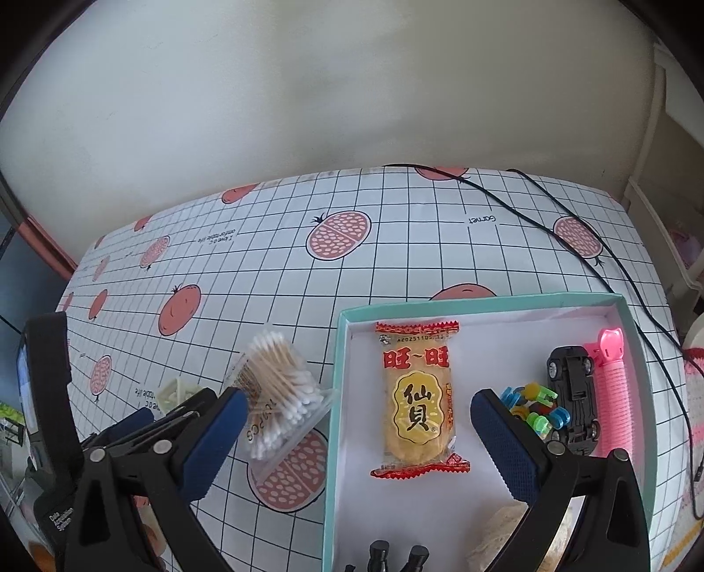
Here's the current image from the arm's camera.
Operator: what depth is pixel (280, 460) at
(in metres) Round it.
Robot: ~0.15 m
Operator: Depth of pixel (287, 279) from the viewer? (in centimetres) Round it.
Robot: ~25 cm
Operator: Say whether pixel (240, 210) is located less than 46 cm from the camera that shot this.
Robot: yes
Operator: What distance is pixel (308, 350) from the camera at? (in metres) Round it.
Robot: ~0.21 m
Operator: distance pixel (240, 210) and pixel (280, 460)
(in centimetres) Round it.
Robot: ~32 cm
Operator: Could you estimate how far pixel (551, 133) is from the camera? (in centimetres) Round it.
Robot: ~25 cm
